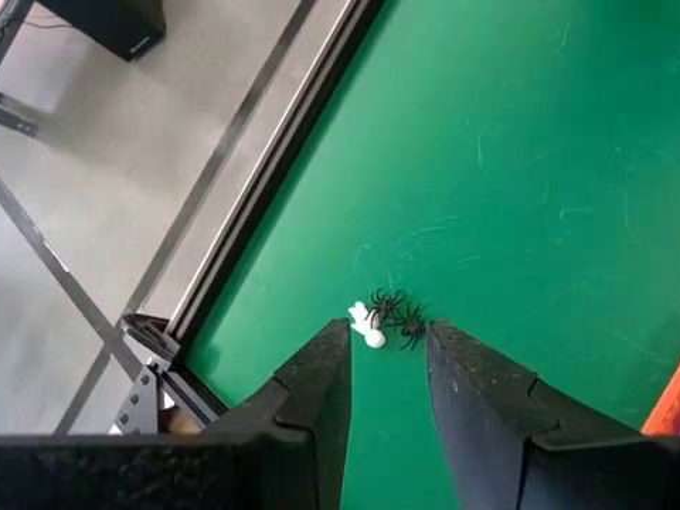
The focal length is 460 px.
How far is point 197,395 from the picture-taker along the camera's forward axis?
377 mm

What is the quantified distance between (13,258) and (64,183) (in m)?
0.48

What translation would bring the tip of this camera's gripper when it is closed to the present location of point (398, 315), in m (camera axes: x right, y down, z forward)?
(0.030, 0.023, 0.216)

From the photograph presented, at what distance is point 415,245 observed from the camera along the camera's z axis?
0.33 metres

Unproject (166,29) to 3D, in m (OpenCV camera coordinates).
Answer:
(-0.780, -1.017, 2.074)

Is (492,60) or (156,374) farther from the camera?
(156,374)

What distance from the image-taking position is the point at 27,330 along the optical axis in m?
2.09

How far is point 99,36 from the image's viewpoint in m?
1.96

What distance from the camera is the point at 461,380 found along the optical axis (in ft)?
0.26

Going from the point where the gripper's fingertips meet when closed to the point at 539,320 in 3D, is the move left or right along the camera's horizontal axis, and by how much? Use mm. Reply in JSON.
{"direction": "right", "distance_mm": 111}

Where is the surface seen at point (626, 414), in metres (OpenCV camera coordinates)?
(0.159, 0.088, 0.248)

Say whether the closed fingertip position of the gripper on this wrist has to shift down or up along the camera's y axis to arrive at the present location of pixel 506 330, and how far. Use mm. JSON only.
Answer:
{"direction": "down", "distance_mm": 28}

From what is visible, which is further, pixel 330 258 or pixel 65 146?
pixel 65 146

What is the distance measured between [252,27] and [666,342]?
187.3cm

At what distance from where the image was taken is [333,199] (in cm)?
37.9

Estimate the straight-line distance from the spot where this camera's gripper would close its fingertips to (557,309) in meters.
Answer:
0.21

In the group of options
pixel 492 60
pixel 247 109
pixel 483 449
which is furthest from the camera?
pixel 247 109

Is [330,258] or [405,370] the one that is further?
[330,258]

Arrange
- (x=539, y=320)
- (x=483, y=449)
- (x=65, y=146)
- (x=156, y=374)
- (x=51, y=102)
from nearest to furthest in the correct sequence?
1. (x=483, y=449)
2. (x=539, y=320)
3. (x=156, y=374)
4. (x=65, y=146)
5. (x=51, y=102)

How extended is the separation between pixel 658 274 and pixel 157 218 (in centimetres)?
179.7

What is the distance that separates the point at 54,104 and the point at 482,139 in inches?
107.84

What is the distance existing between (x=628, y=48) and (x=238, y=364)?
36.6 centimetres

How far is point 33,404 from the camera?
1.94 metres

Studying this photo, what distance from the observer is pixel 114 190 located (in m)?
2.00

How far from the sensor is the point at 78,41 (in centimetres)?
243.3

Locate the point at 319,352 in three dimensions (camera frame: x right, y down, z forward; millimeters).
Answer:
(-4, 18, 85)

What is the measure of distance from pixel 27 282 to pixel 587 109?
2505 mm
